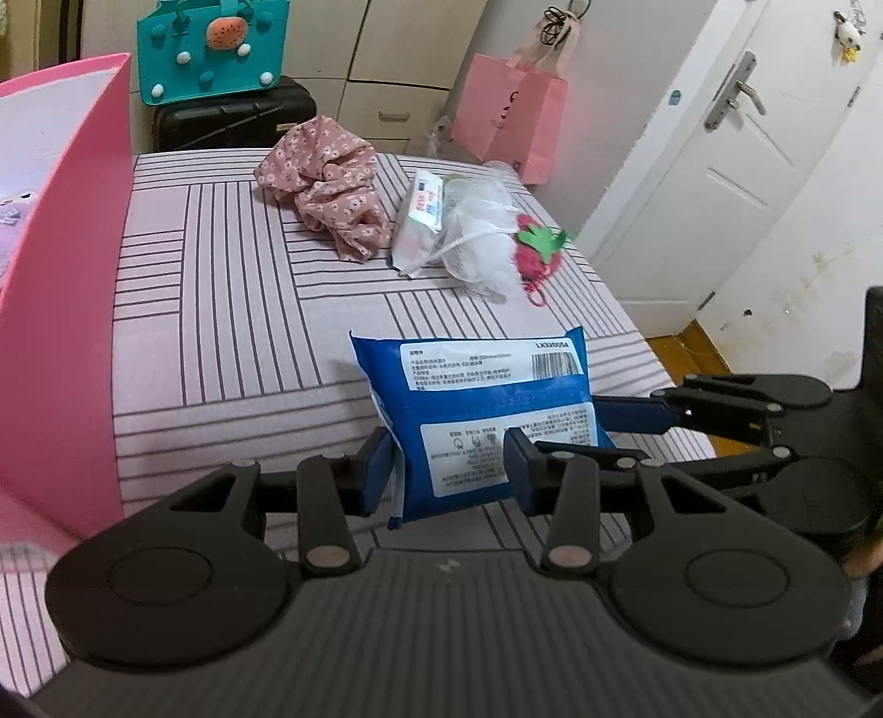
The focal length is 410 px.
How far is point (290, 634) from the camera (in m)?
0.04
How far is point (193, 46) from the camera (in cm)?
49.8
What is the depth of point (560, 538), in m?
0.06
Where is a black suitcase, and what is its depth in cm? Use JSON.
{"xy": [255, 118], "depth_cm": 67.4}
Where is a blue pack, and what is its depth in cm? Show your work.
Pixel: (448, 400)
Edge pixels: (471, 340), (503, 498)
Span in the image = √((503 − 471)² + (498 − 340)²) = 161 px
Actual span ≈ 7.1 cm
Depth = focal length × actual span ÷ span in the image = 410 × 7.1 ÷ 161 = 18.1 cm
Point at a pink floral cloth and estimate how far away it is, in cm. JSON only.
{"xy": [320, 165], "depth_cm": 23.8}
